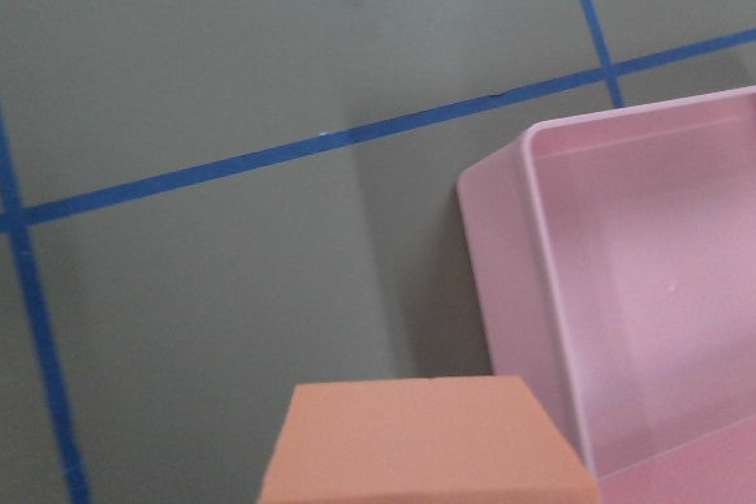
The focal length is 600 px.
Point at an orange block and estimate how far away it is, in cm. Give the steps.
Position in the image: (475, 439)
Opposite edges: (279, 440), (564, 440)
Size in pixels = 564 - 279 = 285 px
Actual size ≈ 5.7 cm
Distance = focal length × actual size / size in pixels = 600 × 5.7 / 285 = 12.0 cm
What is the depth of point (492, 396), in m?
0.141
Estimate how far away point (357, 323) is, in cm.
37.6
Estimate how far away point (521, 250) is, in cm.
32.7
